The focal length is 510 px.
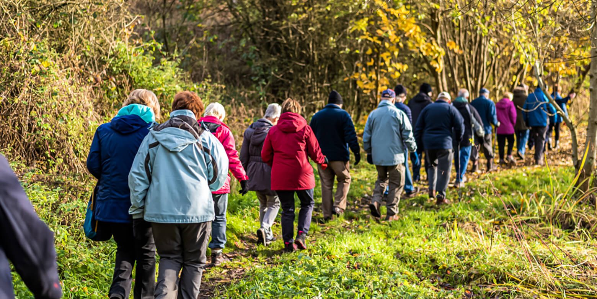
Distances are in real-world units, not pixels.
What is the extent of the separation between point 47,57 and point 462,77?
42.7 ft

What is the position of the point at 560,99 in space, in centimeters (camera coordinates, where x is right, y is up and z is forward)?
(663, 128, 1301)

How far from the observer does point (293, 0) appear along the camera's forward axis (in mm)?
12773

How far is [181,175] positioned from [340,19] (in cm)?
1167

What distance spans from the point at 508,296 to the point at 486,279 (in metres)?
0.48

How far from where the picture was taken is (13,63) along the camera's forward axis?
6938mm

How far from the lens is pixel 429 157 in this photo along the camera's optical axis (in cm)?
930

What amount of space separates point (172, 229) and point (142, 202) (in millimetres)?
329

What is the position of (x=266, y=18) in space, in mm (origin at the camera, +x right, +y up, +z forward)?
(-909, 3727, 14594)

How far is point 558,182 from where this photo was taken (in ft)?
30.7

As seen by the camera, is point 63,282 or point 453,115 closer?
point 63,282

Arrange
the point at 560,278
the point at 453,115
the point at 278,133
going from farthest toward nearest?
1. the point at 453,115
2. the point at 278,133
3. the point at 560,278

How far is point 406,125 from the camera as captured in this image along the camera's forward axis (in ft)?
26.7

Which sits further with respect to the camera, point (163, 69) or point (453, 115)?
point (163, 69)

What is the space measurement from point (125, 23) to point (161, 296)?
718 centimetres

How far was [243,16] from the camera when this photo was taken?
1488 centimetres

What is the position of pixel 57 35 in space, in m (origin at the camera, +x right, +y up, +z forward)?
(-3.98, 1.88, 8.48)

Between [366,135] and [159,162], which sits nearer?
[159,162]

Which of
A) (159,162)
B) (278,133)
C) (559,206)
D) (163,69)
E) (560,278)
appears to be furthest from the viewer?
(163,69)

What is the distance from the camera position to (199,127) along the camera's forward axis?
4.42m

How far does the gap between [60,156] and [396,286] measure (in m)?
4.91

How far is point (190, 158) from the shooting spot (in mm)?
4250

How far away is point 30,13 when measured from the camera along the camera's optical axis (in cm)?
798
